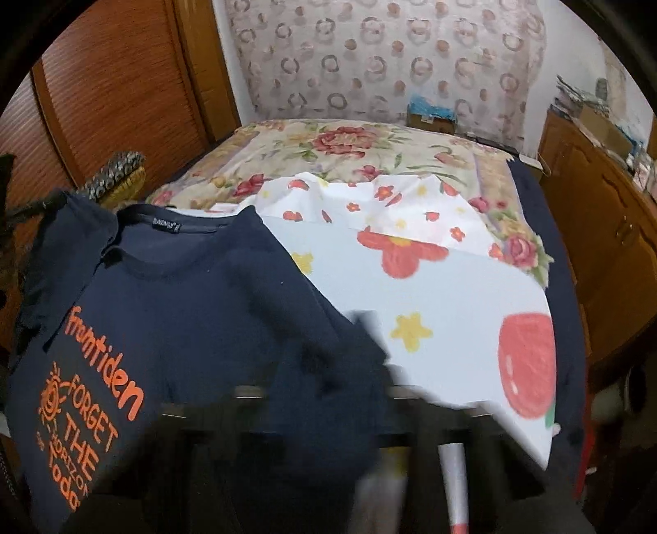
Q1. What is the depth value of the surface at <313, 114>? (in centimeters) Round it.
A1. 161

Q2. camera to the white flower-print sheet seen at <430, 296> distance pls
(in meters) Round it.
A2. 0.15

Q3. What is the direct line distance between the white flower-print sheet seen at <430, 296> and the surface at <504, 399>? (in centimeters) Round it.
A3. 8

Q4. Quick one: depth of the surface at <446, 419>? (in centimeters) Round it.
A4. 6

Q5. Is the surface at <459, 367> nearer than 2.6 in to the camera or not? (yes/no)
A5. No

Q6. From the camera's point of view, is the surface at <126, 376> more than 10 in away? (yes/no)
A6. No

